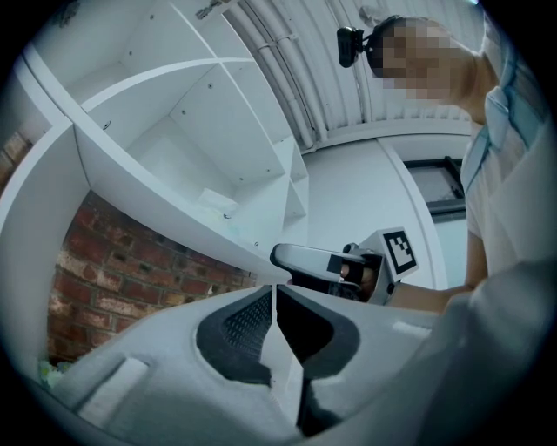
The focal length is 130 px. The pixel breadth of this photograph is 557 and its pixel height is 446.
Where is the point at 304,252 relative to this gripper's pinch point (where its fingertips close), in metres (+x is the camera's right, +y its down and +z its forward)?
(0.023, -0.018, 0.037)

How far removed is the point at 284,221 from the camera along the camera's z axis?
0.720 metres

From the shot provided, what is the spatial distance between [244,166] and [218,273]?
44.8 centimetres

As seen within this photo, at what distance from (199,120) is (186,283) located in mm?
535

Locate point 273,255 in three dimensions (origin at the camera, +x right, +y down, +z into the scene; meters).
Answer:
(-0.005, 0.042, 0.156)

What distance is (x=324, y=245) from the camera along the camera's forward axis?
930 millimetres

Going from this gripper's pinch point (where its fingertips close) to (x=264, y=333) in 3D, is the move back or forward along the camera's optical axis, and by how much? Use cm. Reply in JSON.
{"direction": "back", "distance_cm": 2.0}

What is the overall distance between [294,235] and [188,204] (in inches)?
21.83

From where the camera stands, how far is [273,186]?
0.457 m

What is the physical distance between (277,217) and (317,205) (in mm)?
829

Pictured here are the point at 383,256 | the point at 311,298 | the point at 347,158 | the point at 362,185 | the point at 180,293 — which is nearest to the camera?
the point at 311,298

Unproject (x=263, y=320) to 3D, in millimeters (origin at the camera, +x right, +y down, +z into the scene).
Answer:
(-11, 79, 89)

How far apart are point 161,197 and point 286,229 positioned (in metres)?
0.606

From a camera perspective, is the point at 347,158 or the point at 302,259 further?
the point at 347,158

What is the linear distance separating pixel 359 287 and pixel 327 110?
176.1cm

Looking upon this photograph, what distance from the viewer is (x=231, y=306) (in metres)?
0.071

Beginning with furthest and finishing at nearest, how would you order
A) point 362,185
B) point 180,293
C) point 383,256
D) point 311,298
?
point 362,185 → point 180,293 → point 383,256 → point 311,298

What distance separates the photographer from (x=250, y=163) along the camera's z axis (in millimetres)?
444

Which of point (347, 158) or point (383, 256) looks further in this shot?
point (347, 158)

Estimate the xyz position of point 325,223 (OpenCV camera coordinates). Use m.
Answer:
(0.387, 0.017, 1.010)

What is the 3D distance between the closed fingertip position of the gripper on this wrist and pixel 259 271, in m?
0.447

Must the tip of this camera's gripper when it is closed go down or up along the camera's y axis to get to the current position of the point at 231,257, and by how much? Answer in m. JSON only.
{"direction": "down", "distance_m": 0.048}

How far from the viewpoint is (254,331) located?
0.078m

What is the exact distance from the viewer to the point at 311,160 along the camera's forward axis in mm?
1449

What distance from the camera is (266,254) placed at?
0.304 m

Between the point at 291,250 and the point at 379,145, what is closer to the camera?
the point at 291,250

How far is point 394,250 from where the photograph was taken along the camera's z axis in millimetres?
124
